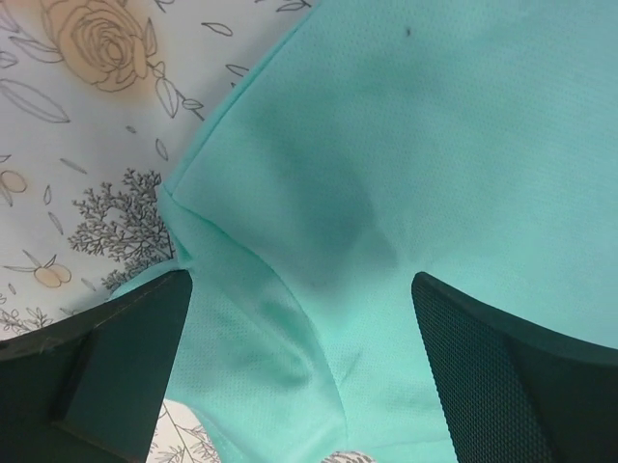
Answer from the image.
Operator: For this photo, is the point at (149, 429) or the point at (408, 367) closer to the camera?
Robot: point at (149, 429)
Operator: the depth at the point at (411, 153)? In cm, please.
Robot: 13.4
Operator: Check which of the point at (393, 190) and the point at (85, 304) is farther from the camera.
Robot: point at (85, 304)
Operator: What's the depth of the point at (156, 112) in this frame? In cm, please.
Robot: 12.2
Operator: Give the depth of the point at (384, 96) relative to the camera. In cm, please.
Robot: 12.3
Operator: How long would a straight line from the point at (411, 153) to the point at (149, 429) be? In cm, please.
Robot: 12.4
Operator: Measure how far the point at (393, 190) and the point at (408, 367) are from each other. In cm, please.
Robot: 10.3
